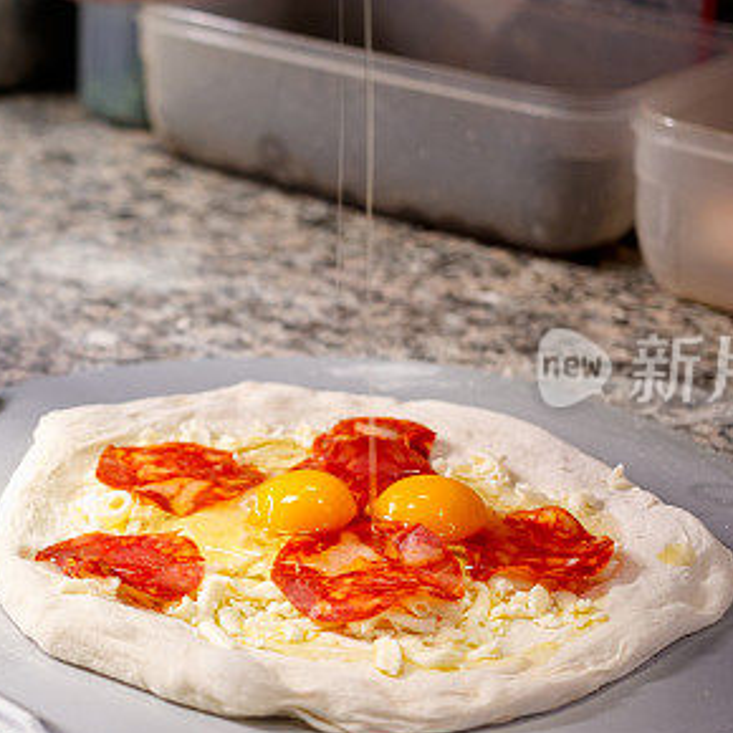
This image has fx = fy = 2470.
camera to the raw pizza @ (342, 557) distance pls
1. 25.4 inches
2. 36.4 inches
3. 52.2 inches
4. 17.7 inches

2

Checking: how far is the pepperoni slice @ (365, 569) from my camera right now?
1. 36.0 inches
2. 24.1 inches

1

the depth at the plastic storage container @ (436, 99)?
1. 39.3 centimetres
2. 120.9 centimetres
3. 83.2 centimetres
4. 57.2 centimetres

2

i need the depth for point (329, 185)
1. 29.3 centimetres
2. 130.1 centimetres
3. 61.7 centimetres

2

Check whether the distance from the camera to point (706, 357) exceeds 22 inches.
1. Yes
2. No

1

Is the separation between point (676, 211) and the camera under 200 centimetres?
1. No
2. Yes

2

